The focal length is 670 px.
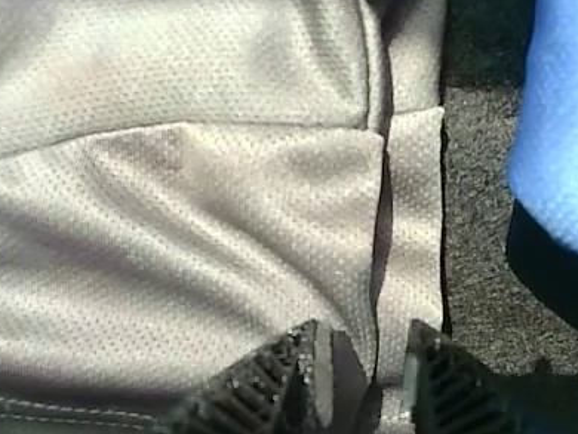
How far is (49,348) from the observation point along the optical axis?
0.473 ft

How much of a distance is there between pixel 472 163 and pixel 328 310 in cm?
4.8

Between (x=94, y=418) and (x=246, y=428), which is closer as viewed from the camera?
(x=246, y=428)

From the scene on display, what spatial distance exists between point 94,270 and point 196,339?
25 mm

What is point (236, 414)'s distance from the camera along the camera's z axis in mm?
104

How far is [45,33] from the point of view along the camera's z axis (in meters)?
0.141

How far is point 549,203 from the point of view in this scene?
0.345ft

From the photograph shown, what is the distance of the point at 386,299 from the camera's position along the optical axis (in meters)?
0.146

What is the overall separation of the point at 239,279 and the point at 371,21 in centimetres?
5.9

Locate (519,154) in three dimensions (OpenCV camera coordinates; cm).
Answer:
(3.9, -1.1, 11.1)

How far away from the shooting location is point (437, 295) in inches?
5.91

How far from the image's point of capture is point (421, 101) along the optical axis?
14.6 centimetres

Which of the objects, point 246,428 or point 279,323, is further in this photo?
point 279,323

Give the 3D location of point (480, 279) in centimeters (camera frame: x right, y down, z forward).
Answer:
(4.6, 1.5, 15.8)

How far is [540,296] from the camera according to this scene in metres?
0.157

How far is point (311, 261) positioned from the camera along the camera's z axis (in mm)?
138

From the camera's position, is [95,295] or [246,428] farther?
[95,295]

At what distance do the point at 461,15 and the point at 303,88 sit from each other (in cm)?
4.1

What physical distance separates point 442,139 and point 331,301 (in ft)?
0.150

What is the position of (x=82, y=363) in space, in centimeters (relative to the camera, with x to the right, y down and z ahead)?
(-4.3, 3.0, 14.4)

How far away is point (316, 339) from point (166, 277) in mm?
35
